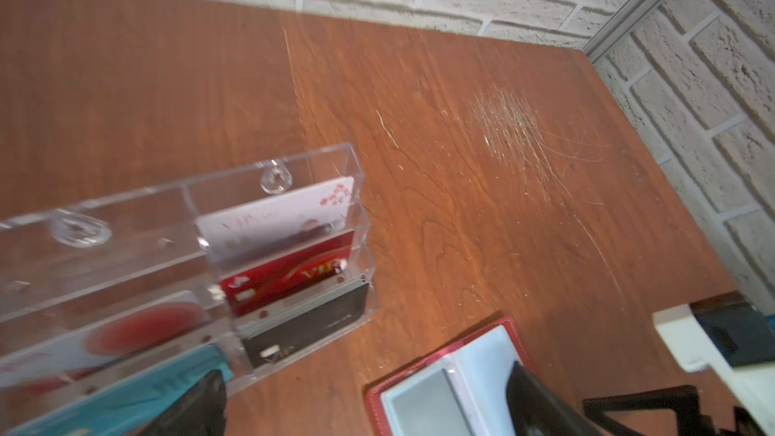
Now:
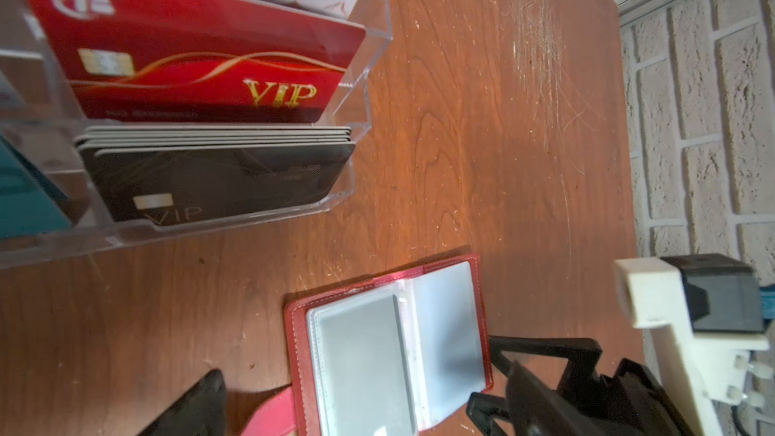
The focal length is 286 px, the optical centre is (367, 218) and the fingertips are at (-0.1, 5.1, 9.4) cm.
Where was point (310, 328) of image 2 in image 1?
[385, 407]
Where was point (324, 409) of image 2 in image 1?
out of view
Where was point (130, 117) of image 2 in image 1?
[253, 310]
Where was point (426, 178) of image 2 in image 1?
[438, 269]
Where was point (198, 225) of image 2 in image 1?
[293, 356]
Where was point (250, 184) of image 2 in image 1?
[316, 323]
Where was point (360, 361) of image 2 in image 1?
[430, 428]
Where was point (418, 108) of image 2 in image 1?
[417, 222]
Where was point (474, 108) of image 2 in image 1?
[465, 200]
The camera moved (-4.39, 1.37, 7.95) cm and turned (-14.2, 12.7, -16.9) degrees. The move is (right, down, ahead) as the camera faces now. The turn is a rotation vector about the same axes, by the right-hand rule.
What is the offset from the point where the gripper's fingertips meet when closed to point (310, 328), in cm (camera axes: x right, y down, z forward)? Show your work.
Same point in image 1: (385, 407)
Lens distortion: small, but non-square pixels can throw off triangulation
Estimated depth ≈ 15.3 cm
Right of the camera ≈ -3.0 cm
Down from the camera ≈ 5.5 cm
From the fingertips = (right, down, depth) - fingertips = (-3.0, 5.5, 15.3) - (-0.1, 5.1, 9.4) = (-2.9, 0.4, 5.9) cm
Between the fingers? no
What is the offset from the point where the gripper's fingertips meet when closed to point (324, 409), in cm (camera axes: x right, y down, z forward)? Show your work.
Same point in image 1: out of view, so can't triangulate
Estimated depth ≈ 15.3 cm
Right of the camera ≈ -2.3 cm
Down from the camera ≈ 9.6 cm
From the fingertips = (right, down, depth) - fingertips = (-2.3, 9.6, 15.3) - (-0.1, 5.1, 9.4) = (-2.2, 4.5, 5.9) cm
Between the fingers? no
